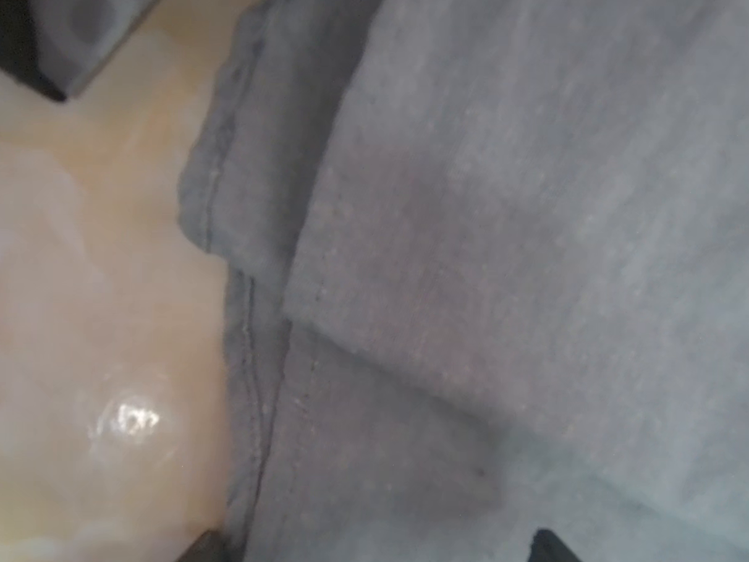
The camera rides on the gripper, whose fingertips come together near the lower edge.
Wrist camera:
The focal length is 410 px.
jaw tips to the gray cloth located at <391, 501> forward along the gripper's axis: 0.7 centimeters
